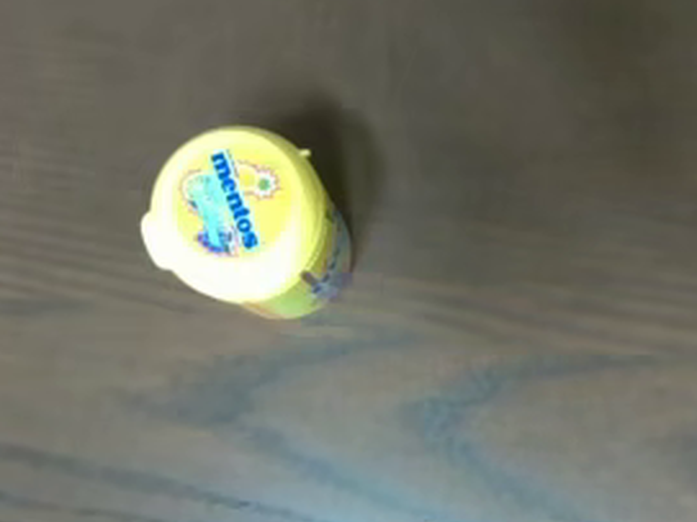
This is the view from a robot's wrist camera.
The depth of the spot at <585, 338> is 34 cm.
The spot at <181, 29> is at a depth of 38 cm.
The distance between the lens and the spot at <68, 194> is 38 cm.
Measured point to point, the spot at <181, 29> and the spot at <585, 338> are 22 cm apart.
